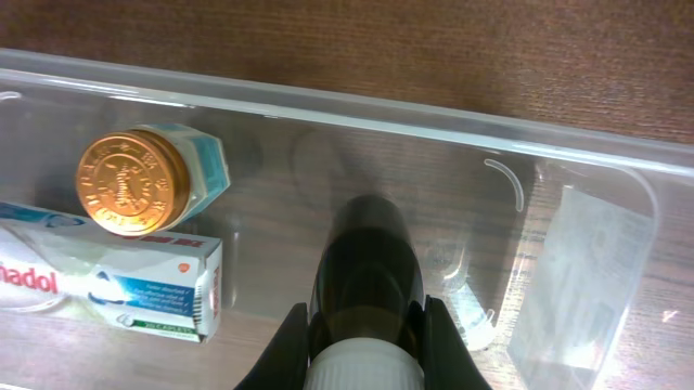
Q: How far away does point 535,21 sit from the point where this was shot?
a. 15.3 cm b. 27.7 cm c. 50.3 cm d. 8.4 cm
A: a. 15.3 cm
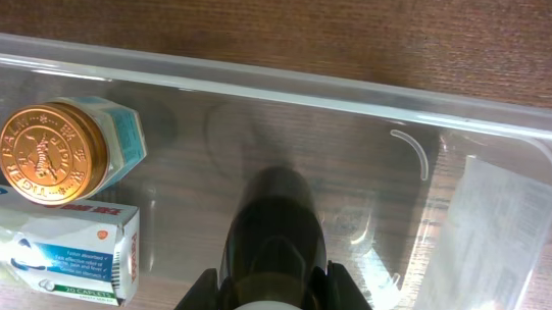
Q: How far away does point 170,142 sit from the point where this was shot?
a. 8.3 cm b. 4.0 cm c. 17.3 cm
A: c. 17.3 cm
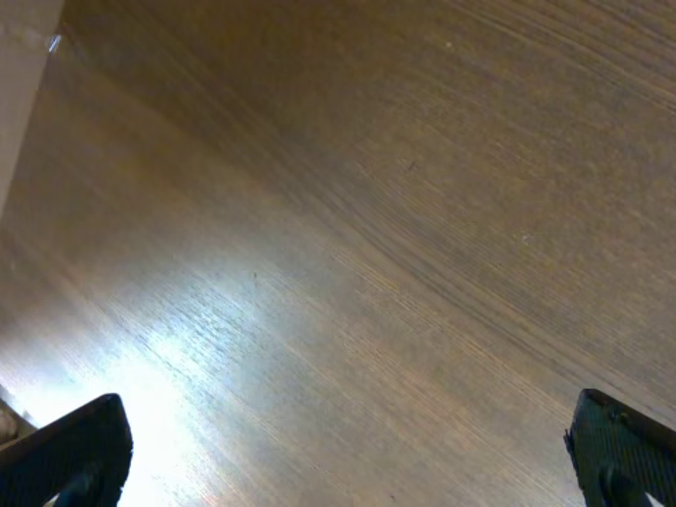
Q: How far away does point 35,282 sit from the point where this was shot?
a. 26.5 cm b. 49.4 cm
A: b. 49.4 cm
